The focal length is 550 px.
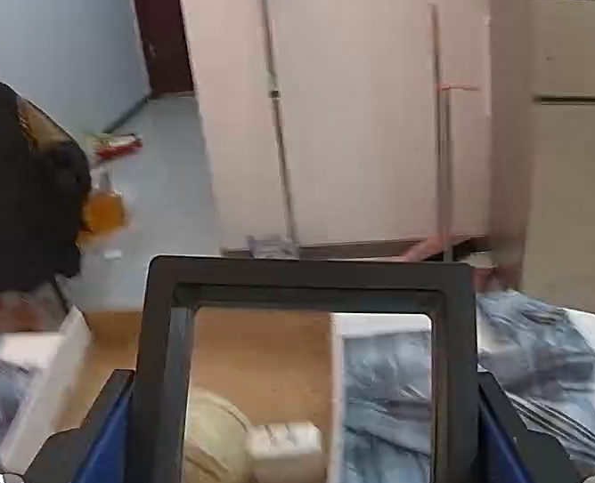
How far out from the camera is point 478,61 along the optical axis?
155.6 centimetres

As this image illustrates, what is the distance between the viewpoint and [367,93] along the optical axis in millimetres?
1652

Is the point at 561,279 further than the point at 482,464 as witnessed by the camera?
Yes

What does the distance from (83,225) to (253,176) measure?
587 millimetres

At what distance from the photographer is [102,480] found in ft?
0.284

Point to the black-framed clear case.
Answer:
(300,435)

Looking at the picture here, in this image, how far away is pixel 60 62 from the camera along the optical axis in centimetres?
304.2

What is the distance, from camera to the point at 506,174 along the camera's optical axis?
4.936 feet

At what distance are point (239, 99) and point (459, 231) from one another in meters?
0.862

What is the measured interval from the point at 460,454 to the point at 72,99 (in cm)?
356.1

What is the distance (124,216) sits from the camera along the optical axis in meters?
2.421

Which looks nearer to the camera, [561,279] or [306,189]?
[561,279]

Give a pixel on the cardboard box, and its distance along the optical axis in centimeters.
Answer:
(86, 364), 47.5 centimeters

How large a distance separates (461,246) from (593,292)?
475 mm

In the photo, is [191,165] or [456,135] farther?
[191,165]

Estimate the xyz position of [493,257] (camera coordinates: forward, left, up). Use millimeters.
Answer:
(1729, -648, -54)

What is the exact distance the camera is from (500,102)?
148.4cm

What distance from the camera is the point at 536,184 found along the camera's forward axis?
1.256 meters

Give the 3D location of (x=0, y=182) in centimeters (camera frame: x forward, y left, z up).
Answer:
(136.8, 83.1, 16.3)
